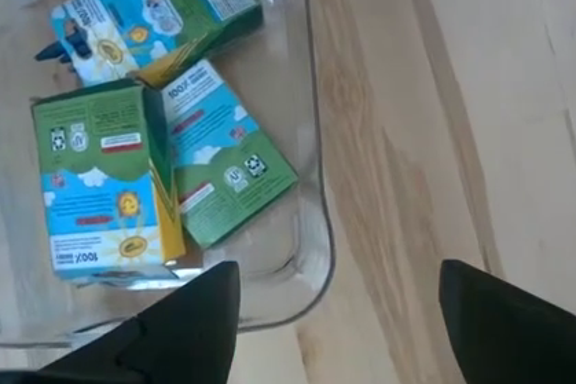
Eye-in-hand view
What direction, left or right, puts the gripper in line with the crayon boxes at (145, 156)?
left

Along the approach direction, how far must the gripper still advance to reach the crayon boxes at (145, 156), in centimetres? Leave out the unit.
13.6

